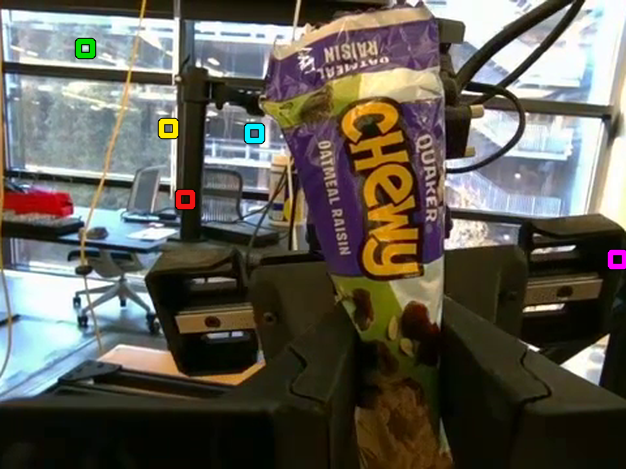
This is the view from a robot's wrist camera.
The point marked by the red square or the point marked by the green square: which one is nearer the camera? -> point marked by the red square
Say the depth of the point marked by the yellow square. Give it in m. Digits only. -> 3.34
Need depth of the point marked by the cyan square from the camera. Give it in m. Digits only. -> 3.24
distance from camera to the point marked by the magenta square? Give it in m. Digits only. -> 0.16
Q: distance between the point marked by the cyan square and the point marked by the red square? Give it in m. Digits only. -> 2.35
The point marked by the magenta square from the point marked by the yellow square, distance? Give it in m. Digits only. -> 3.51
